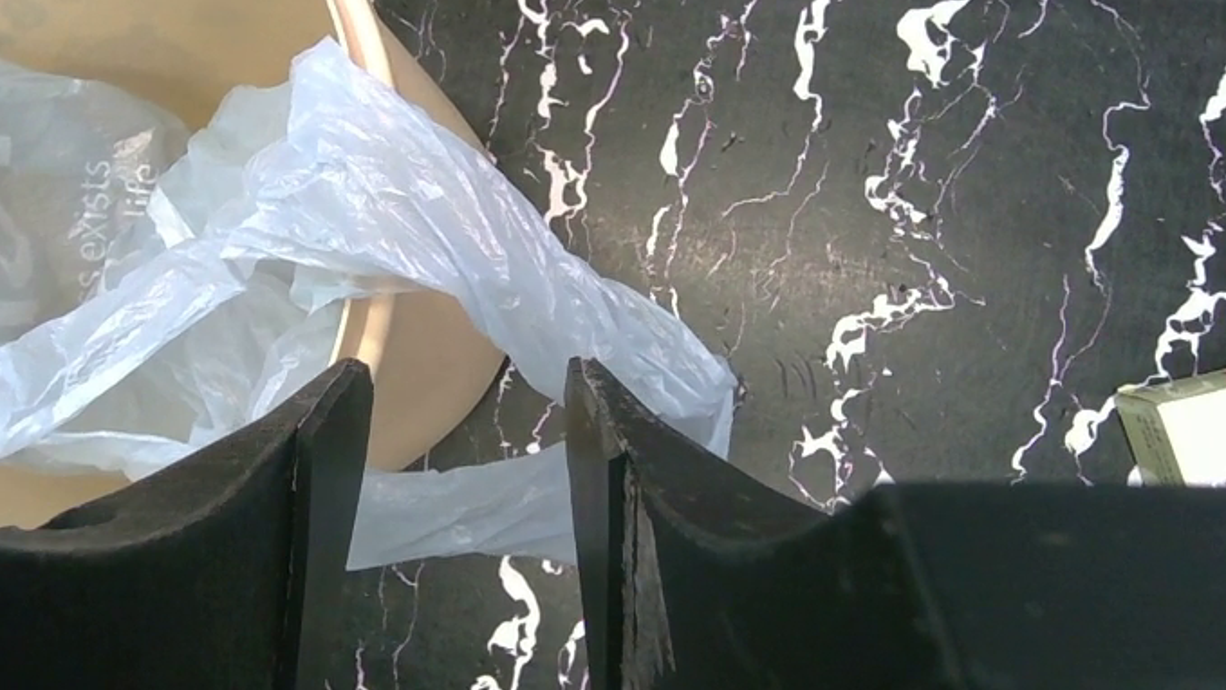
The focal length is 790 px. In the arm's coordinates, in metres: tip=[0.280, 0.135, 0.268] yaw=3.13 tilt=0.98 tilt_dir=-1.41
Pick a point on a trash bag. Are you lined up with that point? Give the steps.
Trash bag: pixel (329, 203)
Where the gripper would land, going straight down: (610, 359)
Gap right in the picture ≈ -0.029 m
Gap up in the picture ≈ 0.035 m
Picture right, in the arm's axes = (cos(yaw), sin(yaw)) = (cos(3.13), sin(3.13)) = (-1.000, 0.012)
Picture up, in the arm's axes = (-sin(yaw), cos(yaw)) = (-0.012, -1.000)
Move = gap right × picture right + gap up × picture up = -0.029 × (-1.000, 0.012) + 0.035 × (-0.012, -1.000) = (0.029, -0.035) m
Goal = tip + move = (0.280, 0.135) + (0.029, -0.035) = (0.309, 0.100) m
Length of the move = √(0.029² + (-0.035)²) = 0.045 m
Lined up (within 0.02 m)? 0.045 ≥ 0.02, so no
